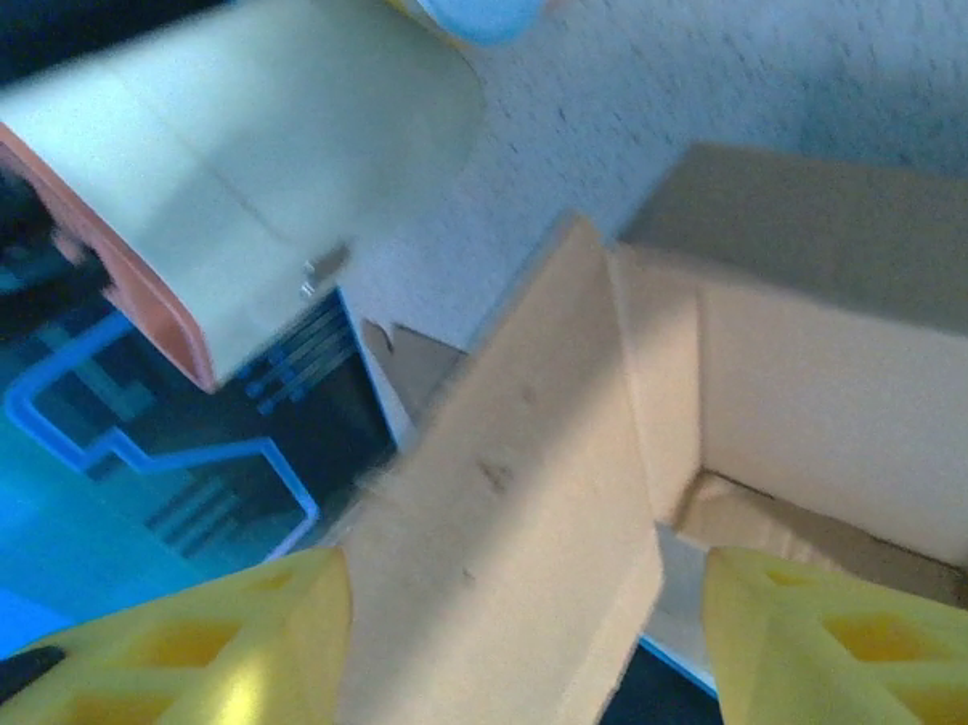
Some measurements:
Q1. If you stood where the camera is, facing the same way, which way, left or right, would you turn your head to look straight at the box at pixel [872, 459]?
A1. Right

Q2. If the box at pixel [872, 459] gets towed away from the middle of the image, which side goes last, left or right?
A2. Left

